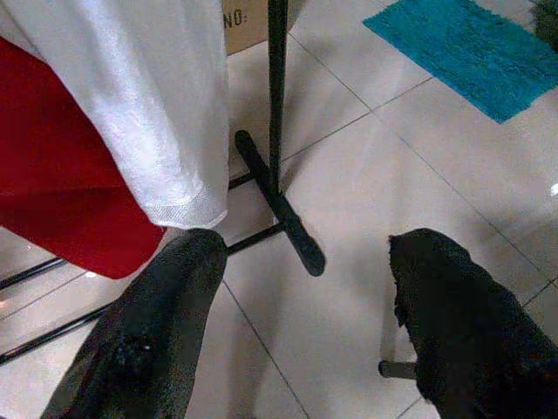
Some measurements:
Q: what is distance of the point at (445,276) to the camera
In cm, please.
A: Approximately 7.6 cm.
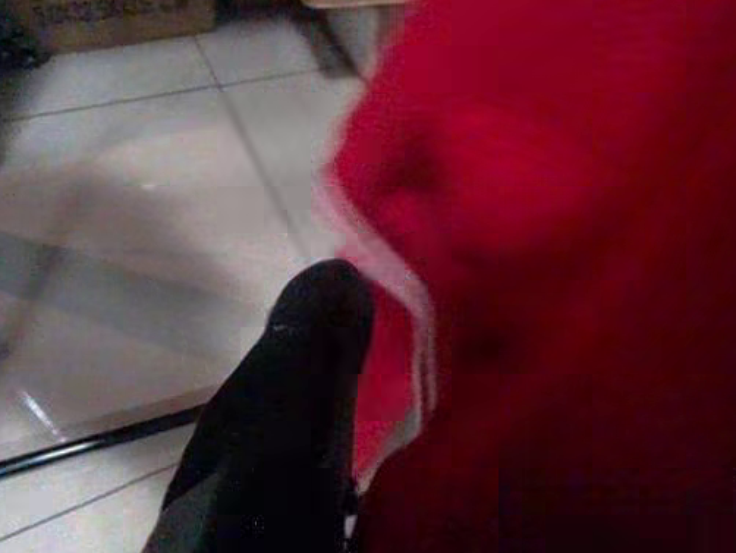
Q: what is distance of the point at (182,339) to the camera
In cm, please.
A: Approximately 75.5 cm.
